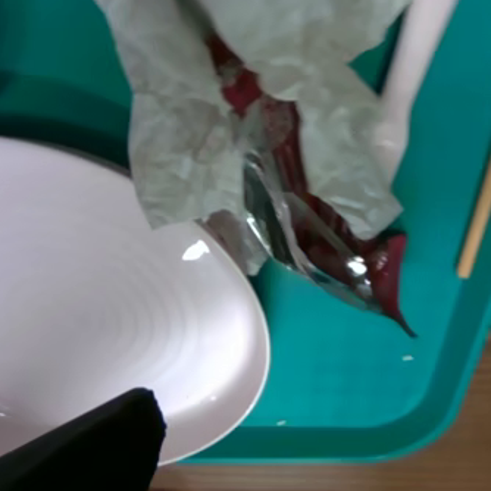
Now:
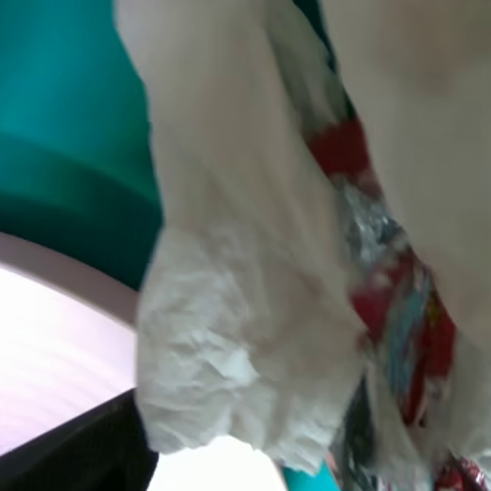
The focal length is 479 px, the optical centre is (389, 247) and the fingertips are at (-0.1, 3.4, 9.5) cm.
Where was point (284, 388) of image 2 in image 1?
[209, 167]
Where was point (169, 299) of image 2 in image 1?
[144, 137]
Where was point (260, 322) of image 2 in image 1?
[194, 138]
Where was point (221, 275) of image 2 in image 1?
[169, 117]
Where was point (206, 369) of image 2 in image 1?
[172, 176]
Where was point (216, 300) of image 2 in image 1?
[170, 133]
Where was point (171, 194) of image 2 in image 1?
[134, 76]
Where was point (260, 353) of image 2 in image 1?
[195, 153]
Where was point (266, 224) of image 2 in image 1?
[186, 82]
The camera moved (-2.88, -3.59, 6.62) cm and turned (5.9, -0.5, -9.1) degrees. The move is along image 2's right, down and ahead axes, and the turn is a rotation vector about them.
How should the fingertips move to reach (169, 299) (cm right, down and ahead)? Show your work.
Match in image 1: (144, 137)
Lens distortion: small
With the camera's turn undone = (144, 137) rotated by (-5.9, 0.5, 9.1) degrees = (171, 152)
Disparity in y = 152 − 299 = -147 px
Pixels from centre = 152 − 247 = -95 px
Depth = (focal length × move down − pixels from centre × move ahead) ÷ disparity = (479 × (-3.59) − (-95) × 6.62) ÷ (-147) = (-1719.61 − (-628.9)) ÷ (-147) = -1090.71 ÷ (-147) = 7.4 cm
Right of the camera = (x − centre x) × depth ÷ focal length = (169 − 389) × 7.4 ÷ 479 = -3.4 cm
Down from the camera = (y − centre y) × depth ÷ focal length = (299 − 247) × 7.4 ÷ 479 = 0.8 cm
Offset = (right, down, depth) − fingertips = (-3.4, 0.8, 7.4) − (-0.1, 3.4, 9.5) = (-3.3, -2.6, -2.1) cm
Between the fingers? no
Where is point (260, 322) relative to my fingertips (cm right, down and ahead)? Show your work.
Match in image 1: (194, 138)
Lens distortion: small
With the camera's turn undone = (194, 138) rotated by (-5.9, 0.5, 9.1) degrees = (218, 161)
Disparity in y = 161 − 322 = -161 px
Pixels from centre = 161 − 247 = -86 px
Depth = (focal length × move down − pixels from centre × move ahead) ÷ disparity = (479 × (-3.59) − (-86) × 6.62) ÷ (-161) = (-1719.61 − (-569.32)) ÷ (-161) = -1150.29 ÷ (-161) = 7.1 cm
Right of the camera = (x − centre x) × depth ÷ focal length = (260 − 389) × 7.1 ÷ 479 = -1.9 cm
Down from the camera = (y − centre y) × depth ÷ focal length = (322 − 247) × 7.1 ÷ 479 = 1.1 cm
Offset = (right, down, depth) − fingertips = (-1.9, 1.1, 7.1) − (-0.1, 3.4, 9.5) = (-1.8, -2.3, -2.4) cm
Between the fingers? no
